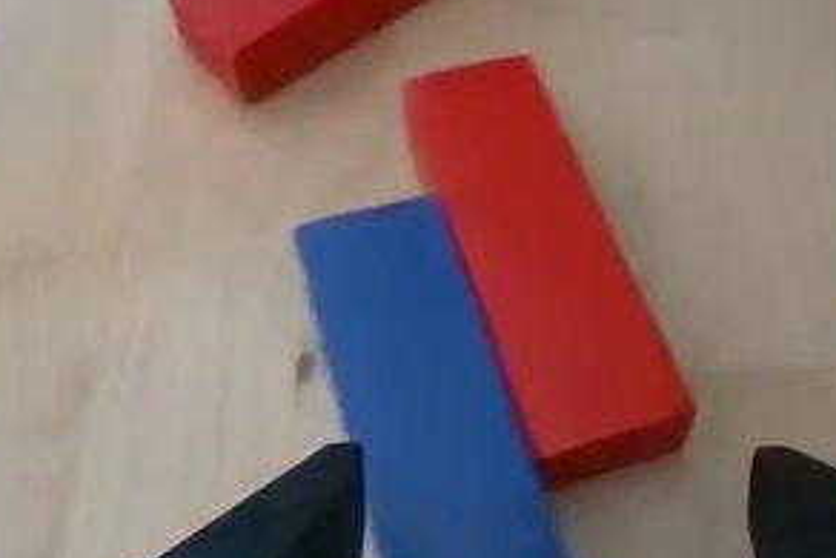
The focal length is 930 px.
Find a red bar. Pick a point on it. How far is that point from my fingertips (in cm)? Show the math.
Where the fingertips would meet: pixel (557, 503), depth: about 11.0 cm
Red bar: pixel (548, 258), depth: about 14.6 cm
Ahead = object depth - fingertip depth = 14.6 - 11.0 = 3.6 cm
Right of the fingertips: about 0.2 cm
Down from the fingertips: about -3.2 cm
Distance = sqrt(ahead^2 + right^2 + down^2) = sqrt(3.6^2 + 0.2^2 + (-3.2)^2) = 4.8 cm
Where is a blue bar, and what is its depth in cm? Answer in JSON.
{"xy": [442, 453], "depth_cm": 13.2}
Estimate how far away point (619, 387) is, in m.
0.135
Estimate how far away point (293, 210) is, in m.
0.169
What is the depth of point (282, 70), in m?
0.182
